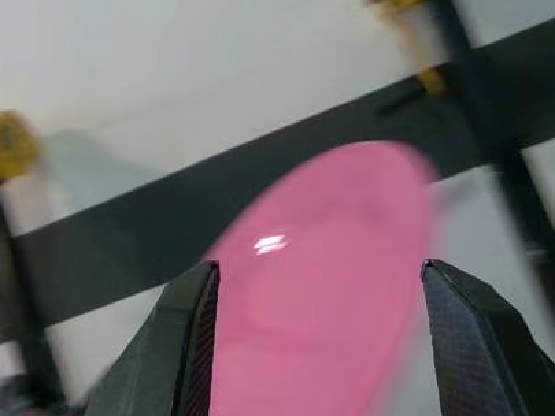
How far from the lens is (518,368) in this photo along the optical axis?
75mm

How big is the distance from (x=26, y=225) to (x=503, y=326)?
101.3 cm

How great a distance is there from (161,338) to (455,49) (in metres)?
0.78

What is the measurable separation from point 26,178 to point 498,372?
1020mm

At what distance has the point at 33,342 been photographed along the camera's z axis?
2.817ft

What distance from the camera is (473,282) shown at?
93mm

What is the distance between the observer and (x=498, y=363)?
3.03 inches

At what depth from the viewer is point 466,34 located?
780 mm

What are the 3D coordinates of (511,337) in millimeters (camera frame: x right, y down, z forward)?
(33, 18, 80)

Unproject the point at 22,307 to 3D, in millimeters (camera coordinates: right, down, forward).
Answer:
(-403, 157, 869)

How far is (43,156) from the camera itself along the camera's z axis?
971 mm

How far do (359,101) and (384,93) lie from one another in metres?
0.04

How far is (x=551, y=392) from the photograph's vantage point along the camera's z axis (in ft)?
0.24

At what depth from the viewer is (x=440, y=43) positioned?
0.79 m

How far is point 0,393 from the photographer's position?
0.78 meters

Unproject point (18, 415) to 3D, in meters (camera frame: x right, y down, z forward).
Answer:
(-0.359, 0.288, 0.761)
